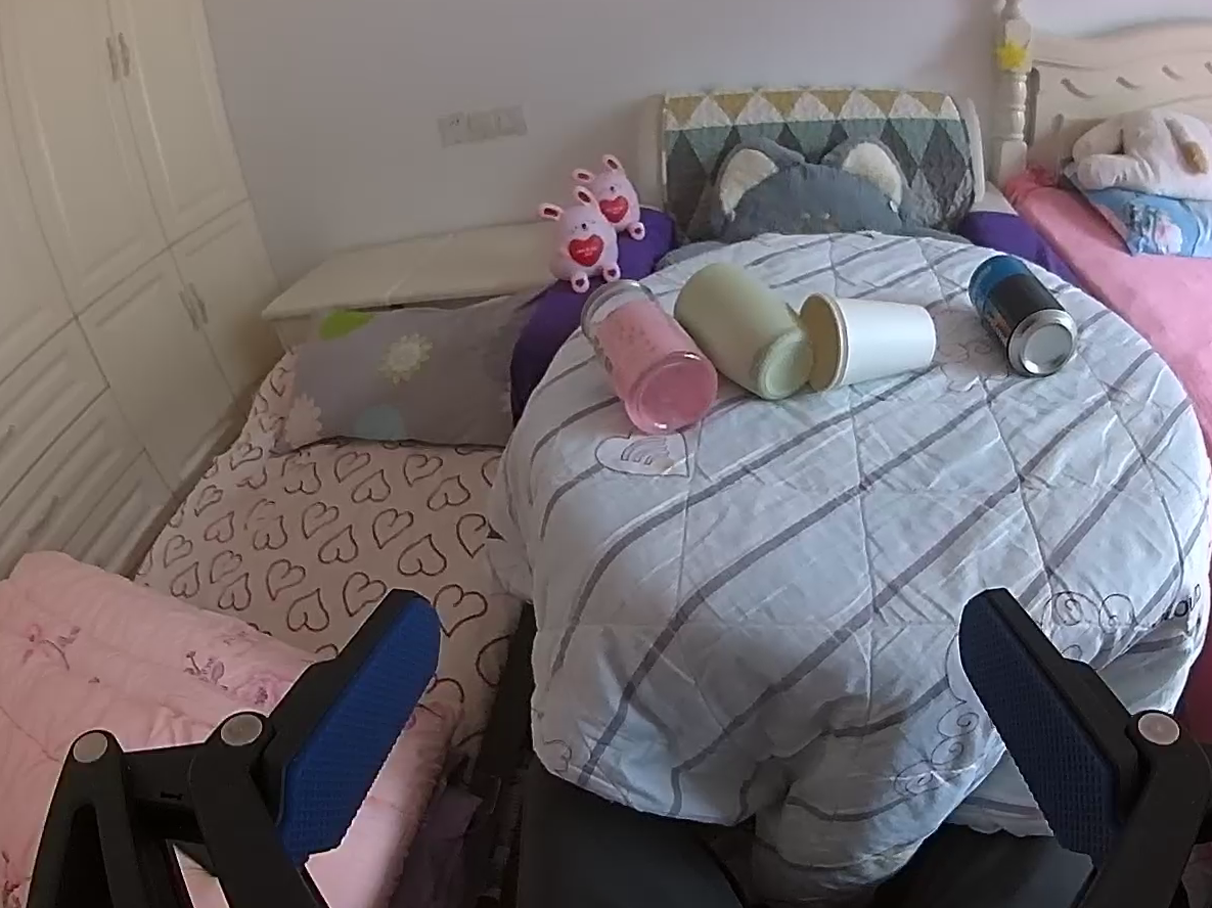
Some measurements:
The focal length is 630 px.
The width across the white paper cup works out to 0.058 metres.
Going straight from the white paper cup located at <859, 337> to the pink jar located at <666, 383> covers 0.141 metres.
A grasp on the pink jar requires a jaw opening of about 0.061 metres.
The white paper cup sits 0.439 metres from the camera.
